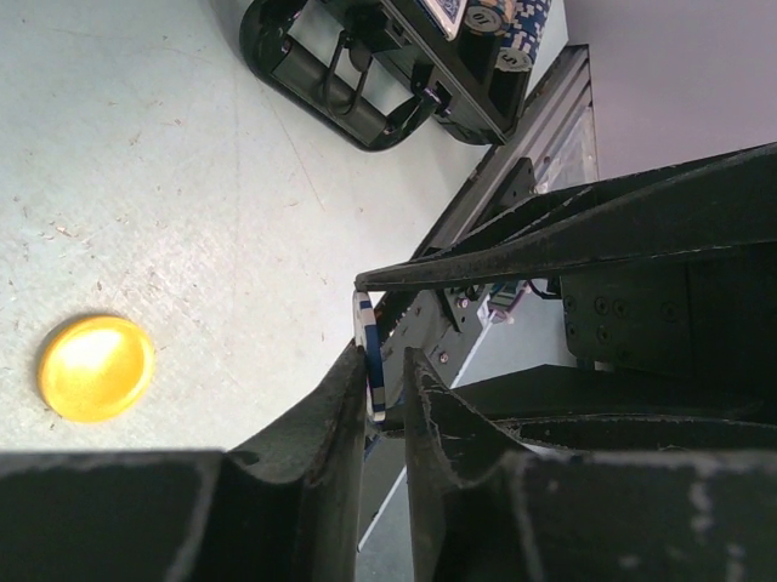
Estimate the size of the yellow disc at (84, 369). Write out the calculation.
Real span: about 4.9 cm
Endpoints: (39, 369), (152, 369)
Apparent span = 152 - 39 = 113 px
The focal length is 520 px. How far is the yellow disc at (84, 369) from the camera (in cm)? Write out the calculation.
Depth = focal length * real span / apparent span = 520 * 4.9 / 113 = 22.5 cm
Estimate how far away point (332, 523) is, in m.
0.06
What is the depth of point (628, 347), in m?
0.17
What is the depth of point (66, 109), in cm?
21.4
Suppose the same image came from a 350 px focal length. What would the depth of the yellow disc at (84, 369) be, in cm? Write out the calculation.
Depth = focal length * real span / apparent span = 350 * 4.9 / 113 = 15.2 cm
